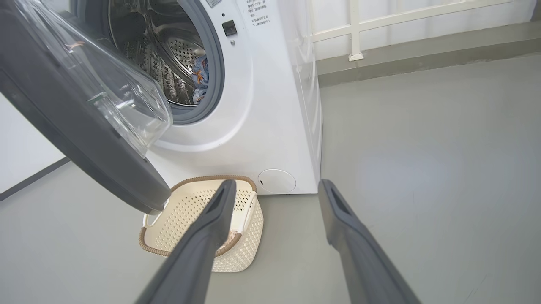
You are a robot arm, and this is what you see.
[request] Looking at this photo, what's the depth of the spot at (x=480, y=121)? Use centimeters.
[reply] 60.6 cm
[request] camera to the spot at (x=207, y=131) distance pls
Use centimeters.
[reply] 51.0 cm
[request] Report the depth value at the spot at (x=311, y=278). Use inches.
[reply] 16.4 in
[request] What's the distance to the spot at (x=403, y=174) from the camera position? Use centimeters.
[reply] 54.5 cm
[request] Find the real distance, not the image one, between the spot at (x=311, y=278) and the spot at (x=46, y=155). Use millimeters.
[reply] 1770 mm
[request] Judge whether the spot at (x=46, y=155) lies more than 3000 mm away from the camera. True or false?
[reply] false
